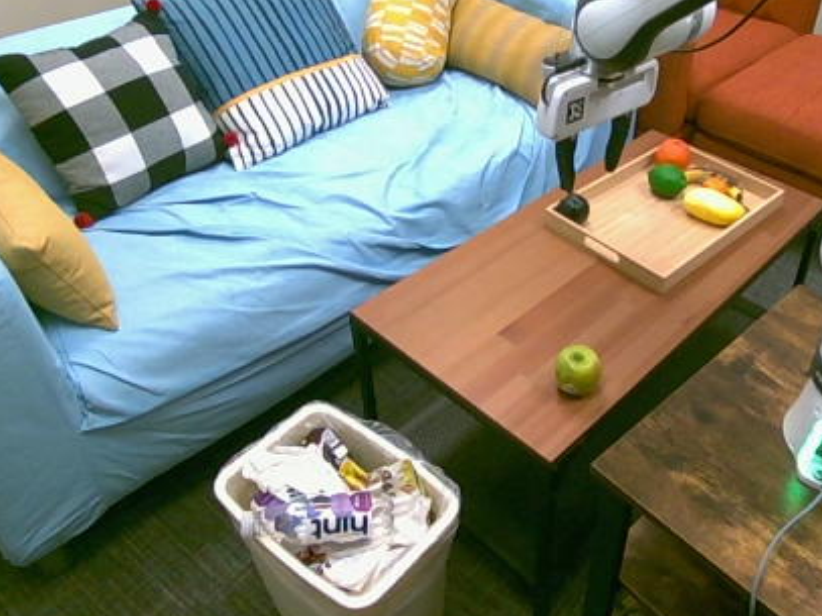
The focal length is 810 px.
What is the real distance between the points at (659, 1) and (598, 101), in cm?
24.8
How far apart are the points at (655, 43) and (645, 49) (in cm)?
1.8
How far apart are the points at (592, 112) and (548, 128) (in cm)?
7.3
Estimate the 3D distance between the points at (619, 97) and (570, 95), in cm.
10.0
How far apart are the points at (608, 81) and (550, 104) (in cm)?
8.6
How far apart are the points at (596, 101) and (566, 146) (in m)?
0.070
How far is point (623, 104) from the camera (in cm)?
108.8
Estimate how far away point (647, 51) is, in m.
0.865
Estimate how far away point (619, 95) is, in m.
1.074
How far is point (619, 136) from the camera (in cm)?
112.7
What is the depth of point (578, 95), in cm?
102.0
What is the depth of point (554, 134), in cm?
101.8
